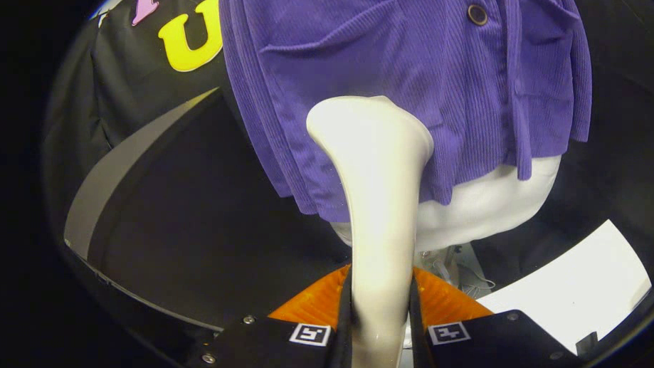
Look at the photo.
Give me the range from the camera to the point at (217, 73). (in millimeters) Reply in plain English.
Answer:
The depth of the point at (217, 73) is 656 millimeters.
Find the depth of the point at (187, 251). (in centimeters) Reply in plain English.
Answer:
Seen from the camera, the point at (187, 251) lies at a depth of 19 centimeters.
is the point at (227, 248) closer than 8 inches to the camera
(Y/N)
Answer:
N.
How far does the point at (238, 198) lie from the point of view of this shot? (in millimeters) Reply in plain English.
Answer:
The distance between the lens and the point at (238, 198) is 301 millimeters.
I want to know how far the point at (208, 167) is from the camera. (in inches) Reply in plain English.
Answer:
The point at (208, 167) sits 10 inches from the camera.
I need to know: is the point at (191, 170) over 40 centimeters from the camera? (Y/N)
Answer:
N.
